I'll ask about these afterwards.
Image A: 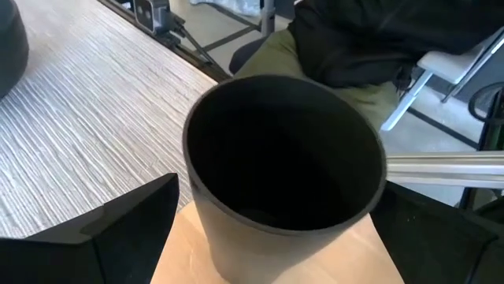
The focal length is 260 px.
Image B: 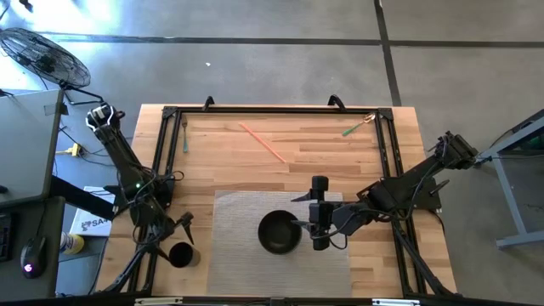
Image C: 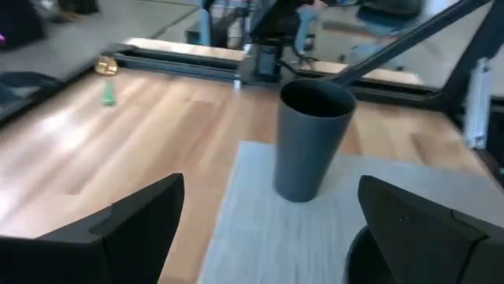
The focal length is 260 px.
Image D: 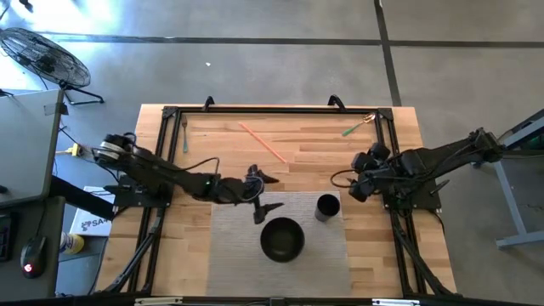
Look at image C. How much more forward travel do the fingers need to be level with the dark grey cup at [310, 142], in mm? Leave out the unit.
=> 134
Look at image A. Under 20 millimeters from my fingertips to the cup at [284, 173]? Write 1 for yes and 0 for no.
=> 0
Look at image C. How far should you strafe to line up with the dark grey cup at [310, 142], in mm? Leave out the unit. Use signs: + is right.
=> 44
